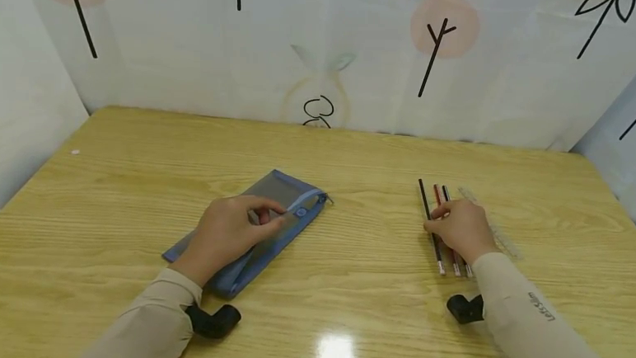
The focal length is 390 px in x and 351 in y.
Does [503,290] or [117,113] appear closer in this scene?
[503,290]

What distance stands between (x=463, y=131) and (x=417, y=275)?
0.37 metres

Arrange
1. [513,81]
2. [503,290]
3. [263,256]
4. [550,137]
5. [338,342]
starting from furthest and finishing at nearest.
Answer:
[550,137] → [513,81] → [263,256] → [338,342] → [503,290]

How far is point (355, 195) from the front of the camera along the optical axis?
659 mm

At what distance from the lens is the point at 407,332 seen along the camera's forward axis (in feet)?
1.63

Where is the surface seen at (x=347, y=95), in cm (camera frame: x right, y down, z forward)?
(5.7, -17.8, 72.7)

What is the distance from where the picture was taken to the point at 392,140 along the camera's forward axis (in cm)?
77.1

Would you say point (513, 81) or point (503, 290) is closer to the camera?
point (503, 290)

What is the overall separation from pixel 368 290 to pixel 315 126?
1.253ft

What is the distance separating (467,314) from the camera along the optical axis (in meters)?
0.47

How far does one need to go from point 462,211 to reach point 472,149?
289 mm

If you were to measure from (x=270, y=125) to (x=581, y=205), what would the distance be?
616mm

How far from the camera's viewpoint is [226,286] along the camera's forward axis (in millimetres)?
502

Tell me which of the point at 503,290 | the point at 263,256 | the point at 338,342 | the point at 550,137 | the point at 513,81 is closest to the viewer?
the point at 503,290

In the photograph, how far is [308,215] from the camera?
62.0 centimetres

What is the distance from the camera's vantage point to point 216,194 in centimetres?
64.3

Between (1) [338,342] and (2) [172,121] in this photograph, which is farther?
(2) [172,121]

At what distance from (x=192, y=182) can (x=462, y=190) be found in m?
0.46

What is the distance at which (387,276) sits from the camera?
21.68 inches

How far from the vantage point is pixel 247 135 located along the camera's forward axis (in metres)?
0.76

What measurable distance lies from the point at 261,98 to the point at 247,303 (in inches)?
16.02

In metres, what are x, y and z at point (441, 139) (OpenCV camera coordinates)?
(0.260, -0.091, 0.787)

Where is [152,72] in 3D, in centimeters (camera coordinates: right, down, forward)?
(-29.7, -21.3, 71.0)
